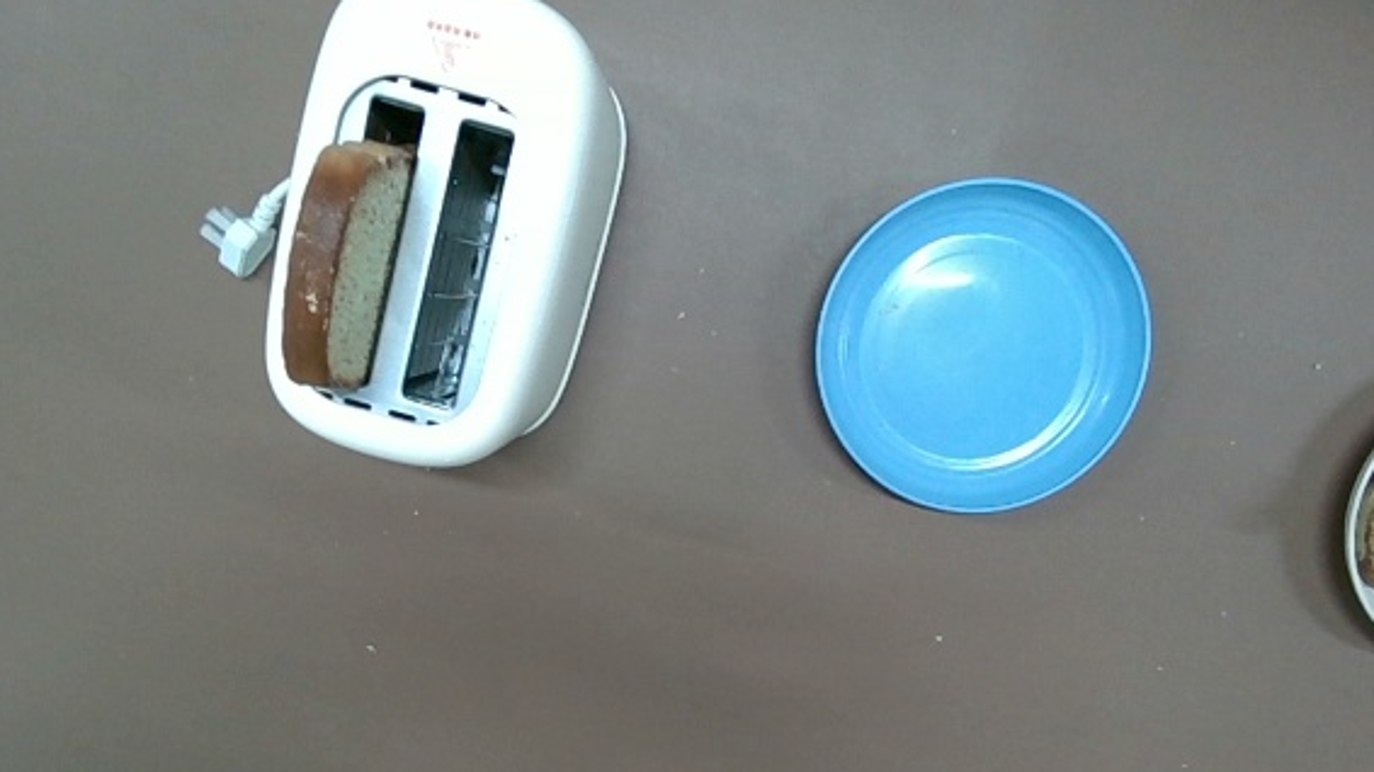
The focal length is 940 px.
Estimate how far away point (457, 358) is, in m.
0.500
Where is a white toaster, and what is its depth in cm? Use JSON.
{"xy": [557, 183], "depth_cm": 42.0}
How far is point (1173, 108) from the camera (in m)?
0.548
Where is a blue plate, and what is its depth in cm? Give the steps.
Location: (986, 343)
Edges: (816, 345), (1151, 345)
Apparent span = 1151 - 816 = 335 px
Physical span ≈ 19.8 cm
Distance from the camera = focal length * physical span / apparent span = 940 * 19.8 / 335 = 55.6 cm
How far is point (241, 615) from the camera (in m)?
0.639
